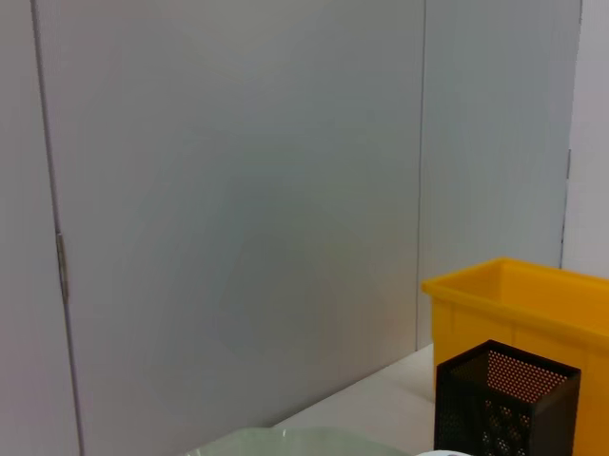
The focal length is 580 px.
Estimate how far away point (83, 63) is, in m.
0.374
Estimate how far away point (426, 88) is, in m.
0.638
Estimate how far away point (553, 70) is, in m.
0.847
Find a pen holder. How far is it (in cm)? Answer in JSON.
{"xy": [504, 409], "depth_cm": 37.5}
